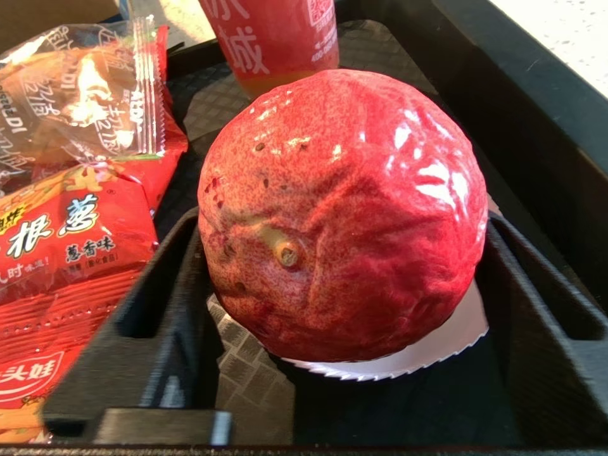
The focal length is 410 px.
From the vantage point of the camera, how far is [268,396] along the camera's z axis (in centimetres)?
15.2

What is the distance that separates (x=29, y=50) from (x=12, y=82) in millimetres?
24

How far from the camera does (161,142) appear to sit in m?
0.215

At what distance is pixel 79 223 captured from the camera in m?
0.172

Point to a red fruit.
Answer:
(342,216)

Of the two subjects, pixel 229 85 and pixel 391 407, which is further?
pixel 229 85

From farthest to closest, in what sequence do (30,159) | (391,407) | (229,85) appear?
(229,85) > (30,159) > (391,407)

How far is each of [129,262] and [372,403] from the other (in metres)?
0.109

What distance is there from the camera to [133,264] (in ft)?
0.545

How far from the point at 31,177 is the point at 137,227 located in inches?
3.20

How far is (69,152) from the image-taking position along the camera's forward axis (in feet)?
0.678

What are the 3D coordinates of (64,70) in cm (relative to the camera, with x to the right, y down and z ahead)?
(-12.7, -8.3, 21.6)

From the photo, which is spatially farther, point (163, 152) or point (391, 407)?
point (163, 152)

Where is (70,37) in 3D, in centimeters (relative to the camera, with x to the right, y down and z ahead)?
(-13.2, -10.8, 23.1)

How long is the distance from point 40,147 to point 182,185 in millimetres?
72

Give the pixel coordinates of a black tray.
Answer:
[567,127]

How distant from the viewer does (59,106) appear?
0.209m

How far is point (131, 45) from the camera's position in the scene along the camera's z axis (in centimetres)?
23.4

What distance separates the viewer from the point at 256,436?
145 mm
